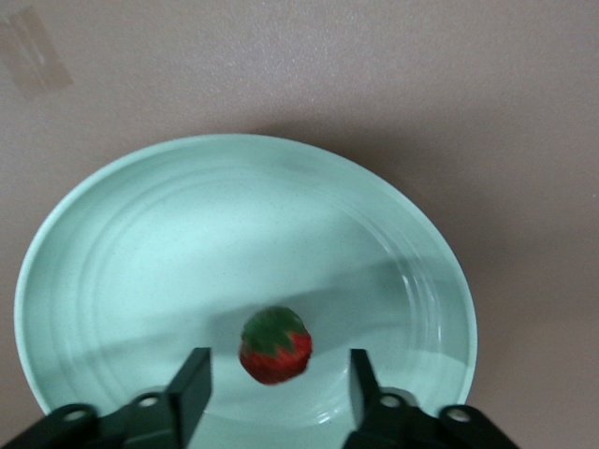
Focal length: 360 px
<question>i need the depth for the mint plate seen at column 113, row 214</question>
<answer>153 mm or so.</answer>
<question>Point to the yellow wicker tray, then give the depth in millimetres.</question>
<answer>I can't find the yellow wicker tray in this picture.</answer>
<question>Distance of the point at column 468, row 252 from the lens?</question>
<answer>166 mm.</answer>
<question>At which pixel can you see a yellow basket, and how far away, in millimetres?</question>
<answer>No yellow basket in view, so I can't say.</answer>
